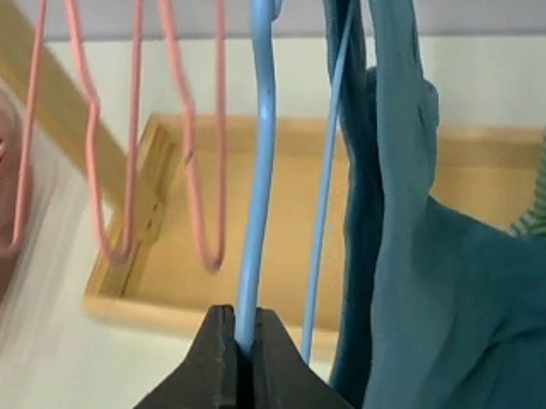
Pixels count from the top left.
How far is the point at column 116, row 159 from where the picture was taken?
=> 64.0cm.
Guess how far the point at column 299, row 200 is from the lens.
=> 70.8cm.
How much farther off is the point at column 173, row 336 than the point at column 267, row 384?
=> 57.2cm.
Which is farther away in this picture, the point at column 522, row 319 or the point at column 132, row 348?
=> The point at column 132, row 348.
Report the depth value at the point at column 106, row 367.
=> 66.9cm.
